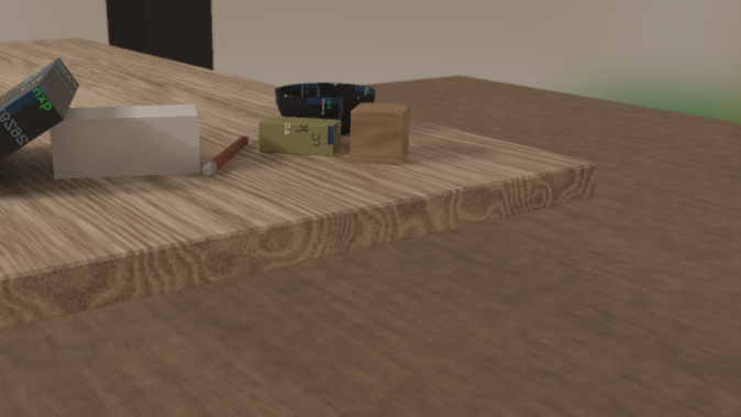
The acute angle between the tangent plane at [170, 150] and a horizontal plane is 90°.
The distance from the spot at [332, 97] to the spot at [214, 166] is 23.0 cm.
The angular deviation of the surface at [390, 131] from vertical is 0°.
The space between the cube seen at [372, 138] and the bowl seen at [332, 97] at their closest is 4.2 cm.
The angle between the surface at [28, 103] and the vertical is 0°.
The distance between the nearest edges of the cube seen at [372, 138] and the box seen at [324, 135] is 1.8 cm.
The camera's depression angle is 16°.
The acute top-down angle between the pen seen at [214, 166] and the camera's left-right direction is 84°.
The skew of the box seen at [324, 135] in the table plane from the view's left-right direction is 11°.
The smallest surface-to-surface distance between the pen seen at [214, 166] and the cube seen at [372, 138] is 9.5 cm.
